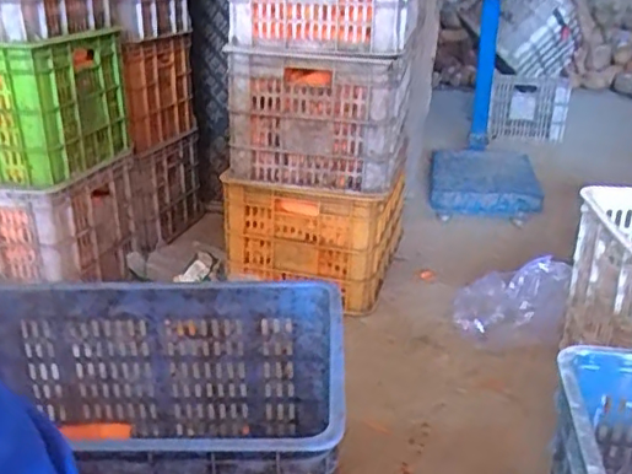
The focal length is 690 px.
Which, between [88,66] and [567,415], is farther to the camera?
[88,66]

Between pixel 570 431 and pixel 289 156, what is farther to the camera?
pixel 289 156

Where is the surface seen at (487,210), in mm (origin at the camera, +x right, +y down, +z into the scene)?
(485, -75, 1941)

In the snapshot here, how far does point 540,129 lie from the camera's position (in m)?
2.806

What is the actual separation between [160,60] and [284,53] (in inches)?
20.17

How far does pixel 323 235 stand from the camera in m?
1.440

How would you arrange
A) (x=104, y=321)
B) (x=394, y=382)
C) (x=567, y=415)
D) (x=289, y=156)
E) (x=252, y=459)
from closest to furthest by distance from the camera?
1. (x=252, y=459)
2. (x=567, y=415)
3. (x=104, y=321)
4. (x=394, y=382)
5. (x=289, y=156)

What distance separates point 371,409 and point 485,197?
930mm

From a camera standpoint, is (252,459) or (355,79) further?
(355,79)

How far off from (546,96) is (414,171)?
99.2 centimetres

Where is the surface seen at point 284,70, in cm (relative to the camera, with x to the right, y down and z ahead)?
(-6.4, -33.3, 137.6)

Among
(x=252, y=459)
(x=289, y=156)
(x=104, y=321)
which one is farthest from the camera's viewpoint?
(x=289, y=156)

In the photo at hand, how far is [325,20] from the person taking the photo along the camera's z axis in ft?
4.426

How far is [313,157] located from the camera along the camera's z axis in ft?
4.582

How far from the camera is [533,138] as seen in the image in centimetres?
281.8

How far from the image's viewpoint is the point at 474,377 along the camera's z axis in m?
1.284

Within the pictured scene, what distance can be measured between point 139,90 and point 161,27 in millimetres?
190

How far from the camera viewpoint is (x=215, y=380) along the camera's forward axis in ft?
3.346

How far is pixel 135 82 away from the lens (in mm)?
1624

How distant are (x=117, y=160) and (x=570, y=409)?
3.828 feet

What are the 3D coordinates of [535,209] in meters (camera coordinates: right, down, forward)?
(0.624, -0.078, 1.952)

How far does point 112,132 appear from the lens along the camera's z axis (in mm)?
1540

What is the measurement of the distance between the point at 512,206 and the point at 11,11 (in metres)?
1.344
